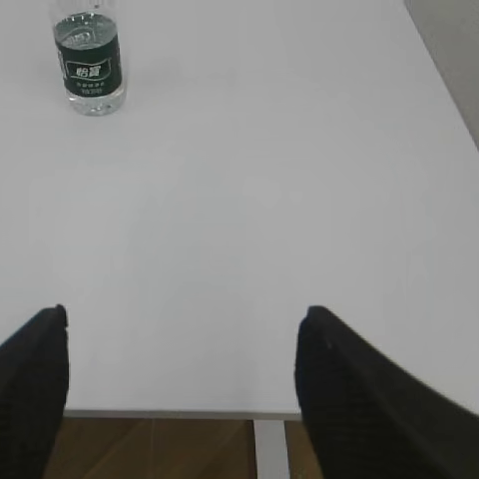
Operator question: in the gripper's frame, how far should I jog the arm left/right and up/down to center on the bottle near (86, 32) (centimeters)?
left 7.8, then up 4.5
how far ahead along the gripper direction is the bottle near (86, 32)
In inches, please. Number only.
15.0
